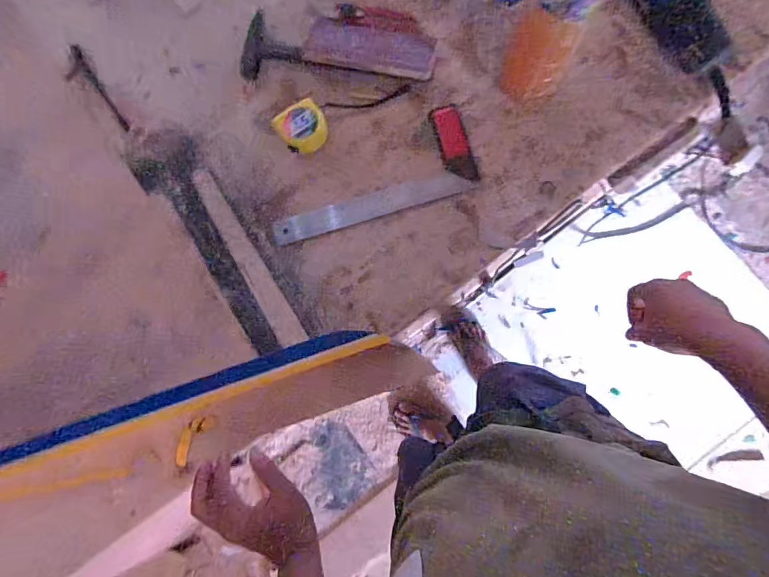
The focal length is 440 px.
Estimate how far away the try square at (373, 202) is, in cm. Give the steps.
Endpoints: (272, 227), (475, 160)
Physical span ~ 30.8 cm
Span in pixels = sqrt((475 - 272)**2 + (227 - 160)**2) = 214 px
Distance = focal length * physical span / span in pixels = 440 * 30.8 / 214 = 63.3 cm
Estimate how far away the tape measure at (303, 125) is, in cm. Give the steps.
Endpoints: (288, 106), (319, 149)
Physical span ~ 7.5 cm
Span in pixels = sqrt((319 - 288)**2 + (149 - 106)**2) = 53 px
Distance = focal length * physical span / span in pixels = 440 * 7.5 / 53 = 62.3 cm
